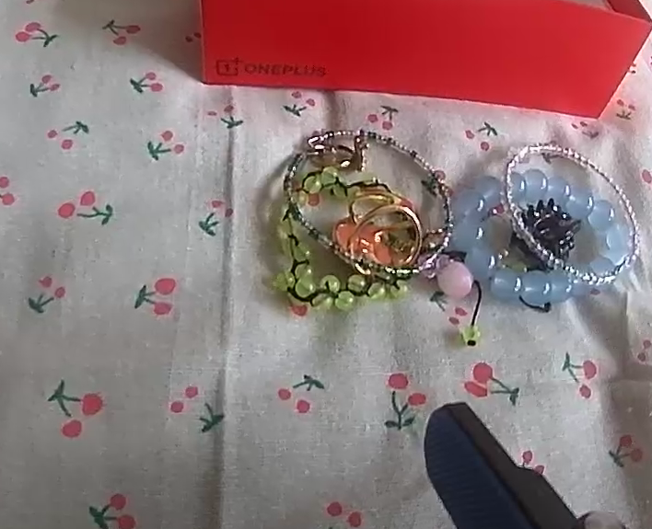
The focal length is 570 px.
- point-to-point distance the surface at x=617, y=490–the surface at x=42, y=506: 6.7 in
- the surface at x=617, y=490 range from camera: 6.0 in
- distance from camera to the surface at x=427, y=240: 7.4 in
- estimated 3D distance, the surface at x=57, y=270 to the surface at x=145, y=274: 1.1 in
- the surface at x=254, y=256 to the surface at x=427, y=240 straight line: 2.3 in
